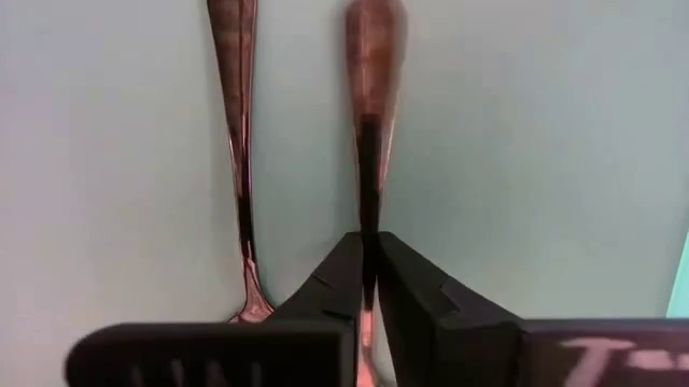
From this vantage point, how far off is the spot at pixel [42, 259] in inches? Just the number.
3.5

From this vantage point, how far off is the spot at pixel [399, 359] in inches? Just the number.
3.2

From this vantage point, how far off is the spot at pixel [512, 163] in inches? Just the number.
3.3

From this vantage point, how far off is the spot at pixel [345, 128] in inches? Just the number.
3.3

From this vantage point, how far off is the spot at pixel [142, 205] in inches? Just the number.
3.4

From this vantage point, how far off is the spot at pixel [123, 159] in inches? Just the number.
3.3

How far from the camera would you say the spot at pixel [48, 165] is in inches? Just the number.
3.3

dist the spot at pixel [142, 205] to the spot at pixel [399, 359] in inches? Just the number.
2.8

